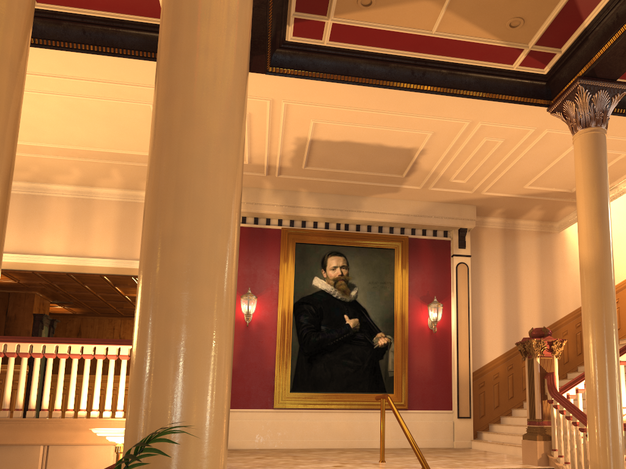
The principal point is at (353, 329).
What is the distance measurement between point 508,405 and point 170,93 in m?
9.98

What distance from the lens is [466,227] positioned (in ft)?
34.9

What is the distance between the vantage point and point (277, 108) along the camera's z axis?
732 centimetres

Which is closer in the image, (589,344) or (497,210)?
(589,344)

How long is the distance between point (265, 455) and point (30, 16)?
6830mm

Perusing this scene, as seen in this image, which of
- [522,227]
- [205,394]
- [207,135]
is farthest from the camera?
[522,227]

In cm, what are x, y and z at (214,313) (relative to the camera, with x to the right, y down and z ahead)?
(-49, -5, 185)

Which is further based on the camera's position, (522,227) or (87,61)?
(522,227)

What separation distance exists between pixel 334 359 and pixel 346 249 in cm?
218

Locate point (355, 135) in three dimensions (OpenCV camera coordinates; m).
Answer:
(-0.03, -2.93, 8.01)

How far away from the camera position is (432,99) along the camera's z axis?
709 centimetres

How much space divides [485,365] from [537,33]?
6.54 m

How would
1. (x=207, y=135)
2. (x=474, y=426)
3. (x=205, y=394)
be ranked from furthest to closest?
(x=474, y=426) → (x=207, y=135) → (x=205, y=394)

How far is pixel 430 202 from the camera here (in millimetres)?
10512

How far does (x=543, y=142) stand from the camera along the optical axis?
323 inches

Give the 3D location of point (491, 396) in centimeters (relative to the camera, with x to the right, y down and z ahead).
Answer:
(278, 137, 1077)

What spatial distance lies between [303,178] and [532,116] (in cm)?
394

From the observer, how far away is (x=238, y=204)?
2003 mm

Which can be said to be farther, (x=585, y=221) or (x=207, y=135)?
(x=585, y=221)

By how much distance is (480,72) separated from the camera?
20.6 feet

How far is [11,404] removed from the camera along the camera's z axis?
36.8ft

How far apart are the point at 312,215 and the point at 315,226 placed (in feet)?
1.31

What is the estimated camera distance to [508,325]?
11.1m
